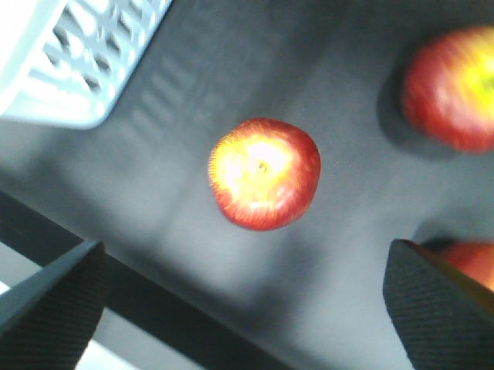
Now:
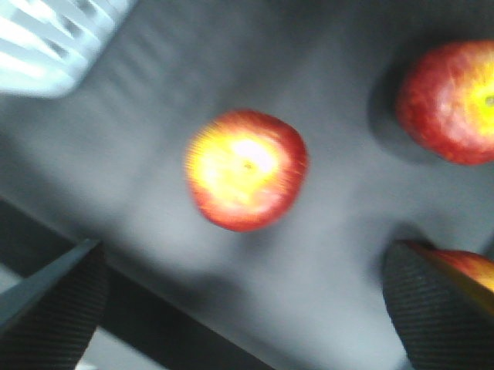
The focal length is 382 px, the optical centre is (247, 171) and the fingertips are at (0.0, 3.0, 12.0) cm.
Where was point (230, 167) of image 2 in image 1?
[246, 169]
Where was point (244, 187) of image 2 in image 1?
[260, 187]
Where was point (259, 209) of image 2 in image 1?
[277, 206]
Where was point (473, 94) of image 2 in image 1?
[469, 81]
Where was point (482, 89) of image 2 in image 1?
[476, 75]
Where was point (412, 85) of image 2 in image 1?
[411, 80]
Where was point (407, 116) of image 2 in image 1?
[411, 112]
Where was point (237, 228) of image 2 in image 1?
[258, 227]
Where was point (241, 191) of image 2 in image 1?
[259, 190]
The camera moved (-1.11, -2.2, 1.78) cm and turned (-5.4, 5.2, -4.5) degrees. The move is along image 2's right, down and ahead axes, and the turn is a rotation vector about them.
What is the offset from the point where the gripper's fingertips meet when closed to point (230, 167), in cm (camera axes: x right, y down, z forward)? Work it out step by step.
Same point in image 1: (246, 169)
Lens distortion: small
Corrected for the turn = (246, 169) rotated by (5.4, -5.2, 4.5) degrees = (213, 131)
Disparity in y = 131 − 167 = -36 px
Pixels from centre = 131 − 171 = -40 px
Depth = (focal length × move down − pixels from centre × move ahead) ÷ disparity = (382 × (-2.2) − (-40) × 1.78) ÷ (-36) = (-840.4 − (-71.2)) ÷ (-36) = -769.2 ÷ (-36) = 21.4 cm
Right of the camera = (x − centre x) × depth ÷ focal length = (230 − 247) × 21.4 ÷ 382 = -1.0 cm
Down from the camera = (y − centre y) × depth ÷ focal length = (167 − 171) × 21.4 ÷ 382 = -0.2 cm
Offset = (right, down, depth) − fingertips = (-1.0, -0.2, 21.4) − (0.0, 3.0, 12.0) = (-1.0, -3.2, 9.4) cm
Between the fingers? no
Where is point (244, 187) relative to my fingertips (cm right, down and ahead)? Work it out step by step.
Same point in image 1: (260, 187)
Lens distortion: small
Corrected for the turn = (260, 187) rotated by (5.4, -5.2, 4.5) degrees = (225, 151)
Disparity in y = 151 − 187 = -36 px
Pixels from centre = 151 − 171 = -20 px
Depth = (focal length × move down − pixels from centre × move ahead) ÷ disparity = (382 × (-2.2) − (-20) × 1.78) ÷ (-36) = (-840.4 − (-35.6)) ÷ (-36) = -804.8 ÷ (-36) = 22.4 cm
Right of the camera = (x − centre x) × depth ÷ focal length = (244 − 247) × 22.4 ÷ 382 = -0.2 cm
Down from the camera = (y − centre y) × depth ÷ focal length = (187 − 171) × 22.4 ÷ 382 = 0.9 cm
Offset = (right, down, depth) − fingertips = (-0.2, 0.9, 22.4) − (0.0, 3.0, 12.0) = (-0.2, -2.1, 10.4) cm
Between the fingers? no
